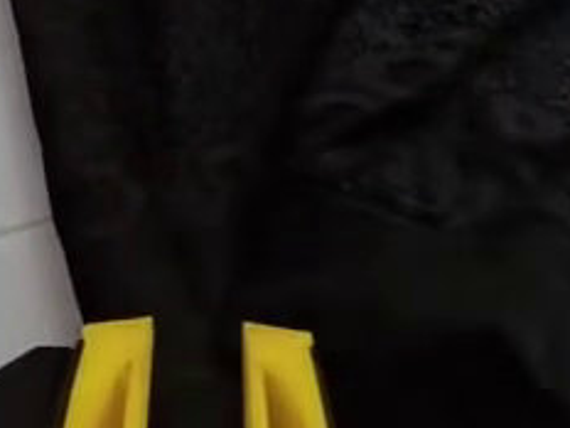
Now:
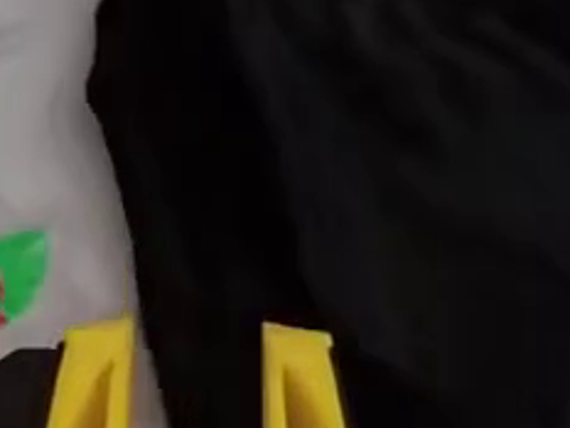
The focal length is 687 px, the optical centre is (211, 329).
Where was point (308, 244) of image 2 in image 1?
out of view
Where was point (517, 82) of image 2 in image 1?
out of view
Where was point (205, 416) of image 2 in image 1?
out of view
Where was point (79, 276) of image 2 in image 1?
out of view
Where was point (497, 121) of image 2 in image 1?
out of view
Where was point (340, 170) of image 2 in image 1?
out of view
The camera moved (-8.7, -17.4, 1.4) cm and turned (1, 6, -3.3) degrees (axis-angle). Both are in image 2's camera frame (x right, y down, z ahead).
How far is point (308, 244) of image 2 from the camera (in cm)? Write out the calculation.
Match in image 1: out of view, so can't triangulate
Depth: about 22.8 cm
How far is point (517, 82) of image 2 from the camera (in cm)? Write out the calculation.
Match in image 1: out of view, so can't triangulate
Depth: about 24.6 cm
